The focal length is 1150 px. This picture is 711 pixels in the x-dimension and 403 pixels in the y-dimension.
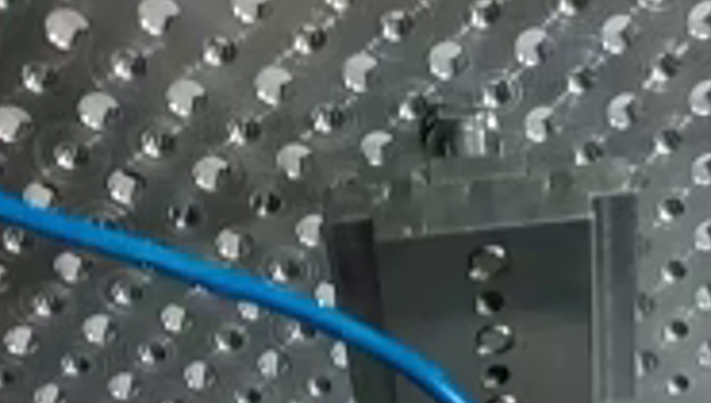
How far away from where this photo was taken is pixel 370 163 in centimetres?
28.2

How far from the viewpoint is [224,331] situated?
0.31 m

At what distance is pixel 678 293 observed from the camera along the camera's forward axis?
301mm

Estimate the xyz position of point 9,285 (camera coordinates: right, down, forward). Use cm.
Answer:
(-8.5, 2.2, 30.2)

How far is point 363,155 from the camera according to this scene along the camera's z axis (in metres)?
0.28

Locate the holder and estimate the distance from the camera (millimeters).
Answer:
(478,285), 160 millimeters

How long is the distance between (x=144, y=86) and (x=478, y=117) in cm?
7.5

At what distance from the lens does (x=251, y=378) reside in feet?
1.04

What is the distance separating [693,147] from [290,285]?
4.25 inches

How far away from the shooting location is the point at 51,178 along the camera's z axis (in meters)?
0.28

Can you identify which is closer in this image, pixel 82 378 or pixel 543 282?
pixel 543 282

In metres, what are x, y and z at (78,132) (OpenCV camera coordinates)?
(-0.062, -0.015, 0.279)

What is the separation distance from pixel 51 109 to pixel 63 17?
2.2 cm

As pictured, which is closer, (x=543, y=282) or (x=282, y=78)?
(x=543, y=282)

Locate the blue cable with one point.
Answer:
[86, 232]

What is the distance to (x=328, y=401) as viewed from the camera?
321mm

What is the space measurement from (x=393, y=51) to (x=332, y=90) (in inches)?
0.67

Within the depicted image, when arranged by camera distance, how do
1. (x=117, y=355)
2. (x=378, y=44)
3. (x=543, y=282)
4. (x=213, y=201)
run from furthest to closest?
(x=117, y=355)
(x=213, y=201)
(x=378, y=44)
(x=543, y=282)

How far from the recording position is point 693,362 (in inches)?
12.31
